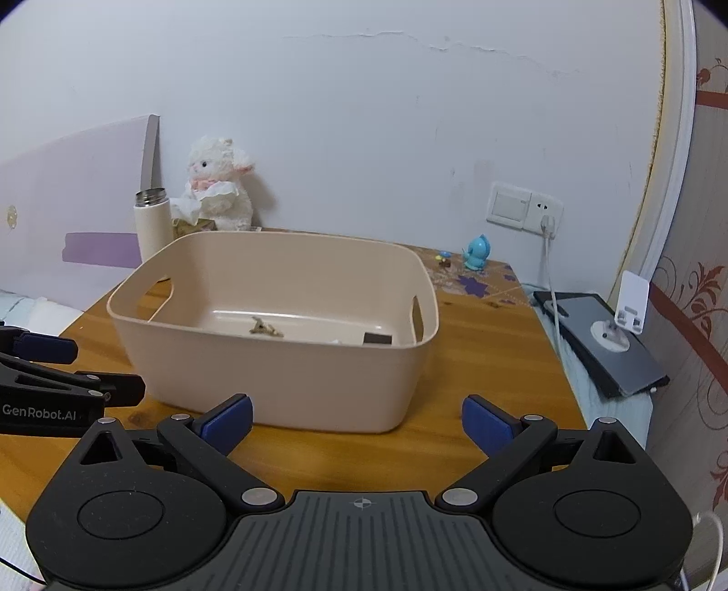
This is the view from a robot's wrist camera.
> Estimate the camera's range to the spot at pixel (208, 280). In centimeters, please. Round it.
42 cm, roughly.
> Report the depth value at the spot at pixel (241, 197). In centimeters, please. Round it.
Maybe 64 cm.
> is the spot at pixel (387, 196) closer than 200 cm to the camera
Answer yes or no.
Yes
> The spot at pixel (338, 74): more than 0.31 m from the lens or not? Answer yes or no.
Yes
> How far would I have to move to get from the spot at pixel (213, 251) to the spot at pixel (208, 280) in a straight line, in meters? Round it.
Best guess: 0.04 m.
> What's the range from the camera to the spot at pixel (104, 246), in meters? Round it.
The spot at pixel (104, 246) sits about 0.68 m away.
